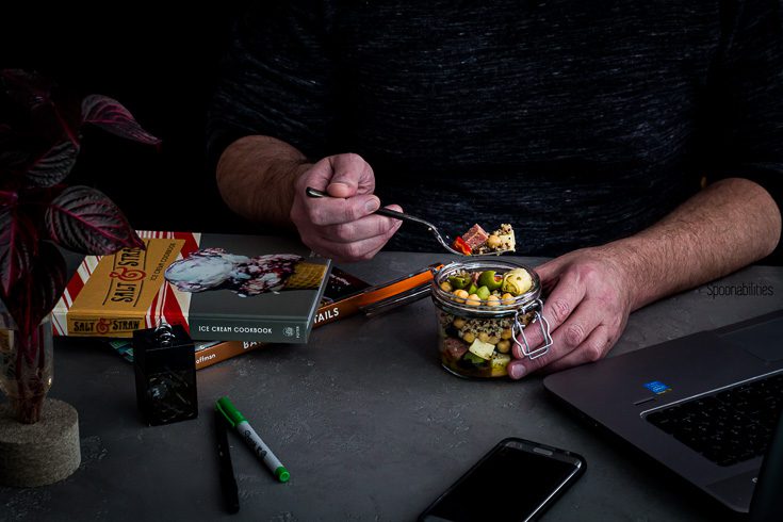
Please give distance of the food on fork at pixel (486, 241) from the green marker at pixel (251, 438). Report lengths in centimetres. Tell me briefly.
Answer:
Just about 34.7 cm.
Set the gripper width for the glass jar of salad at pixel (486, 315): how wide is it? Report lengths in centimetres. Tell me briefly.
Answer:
Maybe 10.3 cm.
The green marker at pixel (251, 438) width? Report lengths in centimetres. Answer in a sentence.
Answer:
I'd say 1.1 cm.
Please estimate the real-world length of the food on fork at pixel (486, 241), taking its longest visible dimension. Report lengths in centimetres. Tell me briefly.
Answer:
Probably 6.0 cm.
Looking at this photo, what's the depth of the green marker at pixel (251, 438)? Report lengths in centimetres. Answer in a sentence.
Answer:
The green marker at pixel (251, 438) sits about 101.6 cm away.
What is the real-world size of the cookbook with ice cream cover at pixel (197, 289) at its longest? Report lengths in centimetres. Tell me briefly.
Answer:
around 24.0 cm
